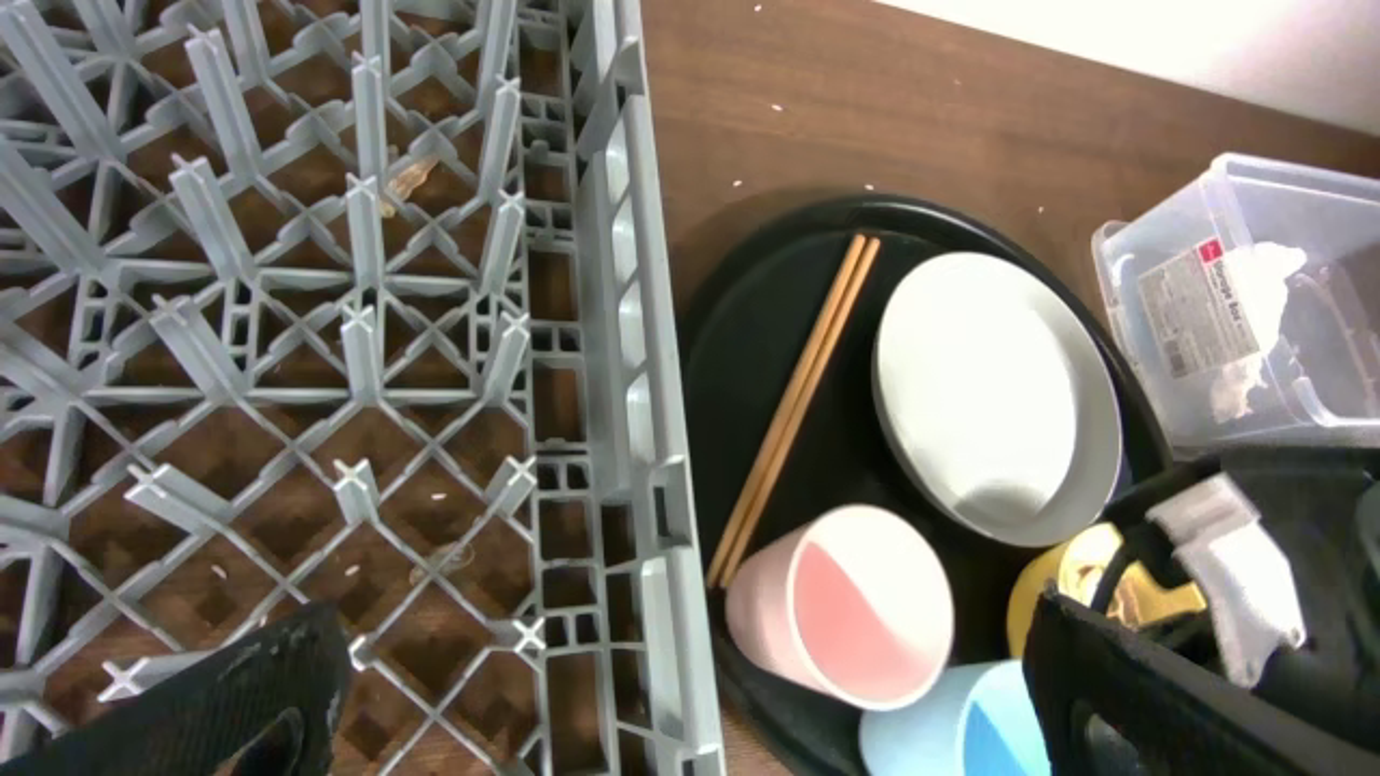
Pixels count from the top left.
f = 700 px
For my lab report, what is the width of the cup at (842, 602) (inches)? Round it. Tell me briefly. Best guess: 4 in.
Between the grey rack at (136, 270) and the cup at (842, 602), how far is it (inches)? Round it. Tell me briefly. Straight line: 13 in.
